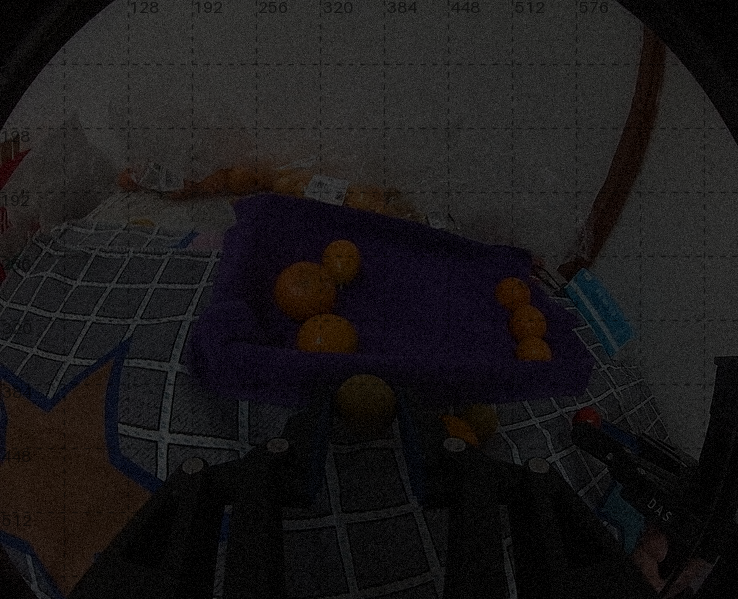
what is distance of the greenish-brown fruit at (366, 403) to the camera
11.2 cm

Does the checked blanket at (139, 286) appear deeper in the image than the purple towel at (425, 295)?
No

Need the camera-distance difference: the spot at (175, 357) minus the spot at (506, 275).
-20.5 cm

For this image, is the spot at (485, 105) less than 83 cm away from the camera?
Yes

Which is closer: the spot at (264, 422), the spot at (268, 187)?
The spot at (264, 422)

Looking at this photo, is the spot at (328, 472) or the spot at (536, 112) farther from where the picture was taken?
The spot at (536, 112)

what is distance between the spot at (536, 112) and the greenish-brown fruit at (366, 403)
60.4 cm

